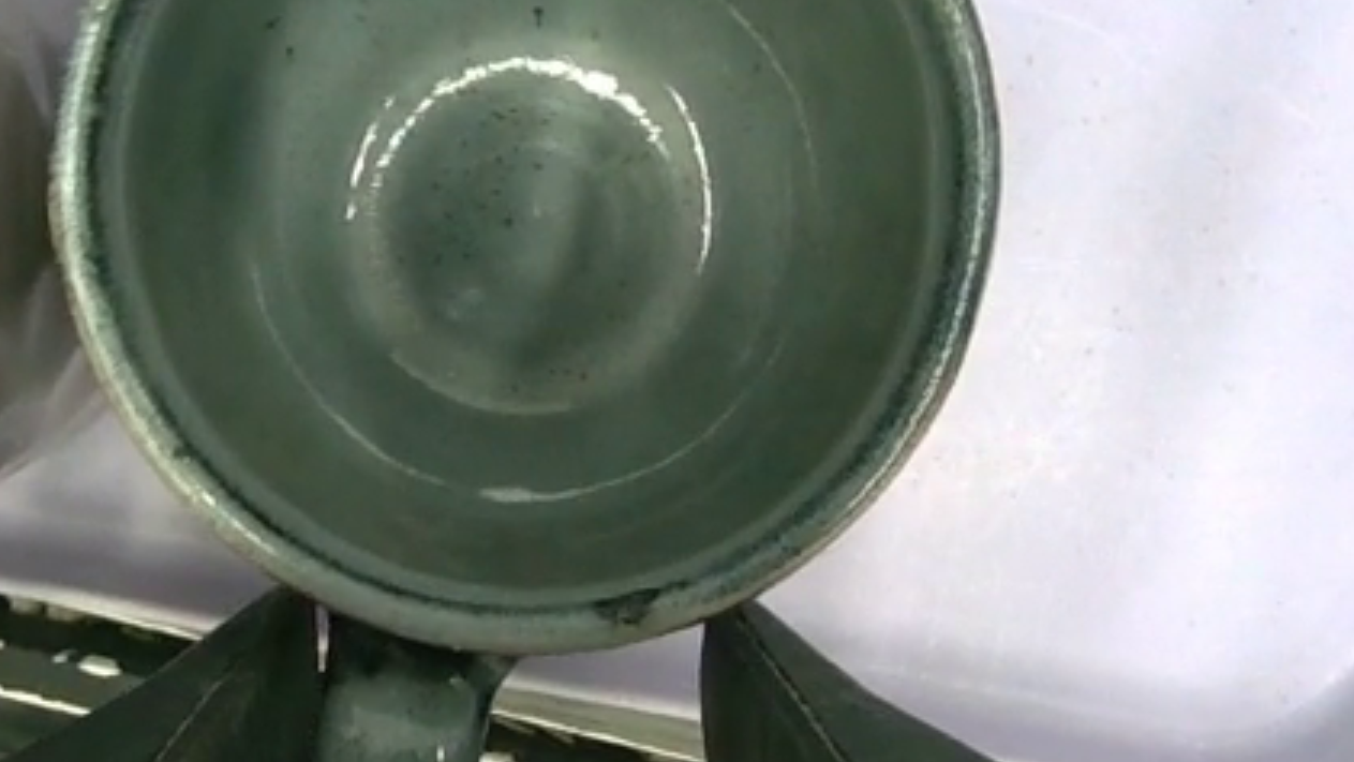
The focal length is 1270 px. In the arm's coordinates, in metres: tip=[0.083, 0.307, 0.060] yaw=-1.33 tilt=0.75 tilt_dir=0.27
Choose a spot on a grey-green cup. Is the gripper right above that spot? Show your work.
Grey-green cup: pixel (532, 168)
Spot straight below the gripper: (507, 622)
Offset right in the picture ≈ 0.003 m
Offset up in the picture ≈ 0.052 m
Picture right, in the arm's axes = (cos(yaw), sin(yaw)) = (cos(-1.33), sin(-1.33)) = (0.238, -0.971)
Picture up, in the arm's axes = (-sin(yaw), cos(yaw)) = (0.971, 0.238)
Move = offset right × picture right + offset up × picture up = 0.003 × (0.238, -0.971) + 0.052 × (0.971, 0.238) = (0.051, 0.009) m
Goal = tip + move = (0.083, 0.307) + (0.051, 0.009) = (0.134, 0.316) m
Length of the move = √(0.051² + 0.009²) = 0.052 m
Lined up (within 0.02 m)? 0.052 ≥ 0.02, so no
